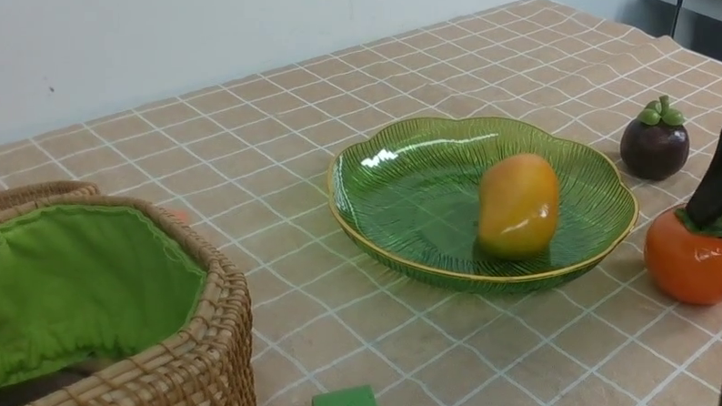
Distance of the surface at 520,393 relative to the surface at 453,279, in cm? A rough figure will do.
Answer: About 10 cm
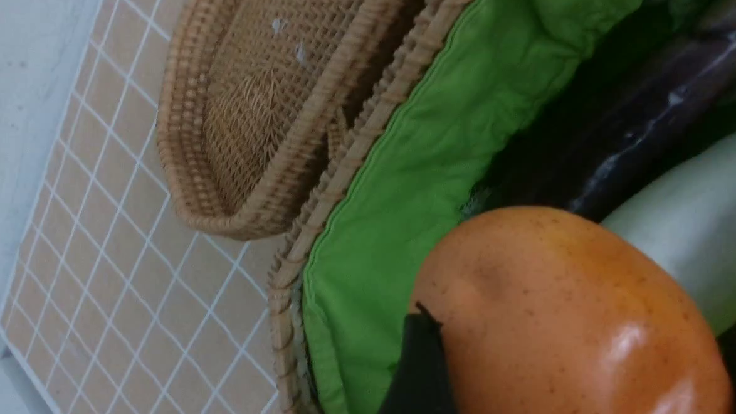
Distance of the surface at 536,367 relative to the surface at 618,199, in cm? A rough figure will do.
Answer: About 14 cm
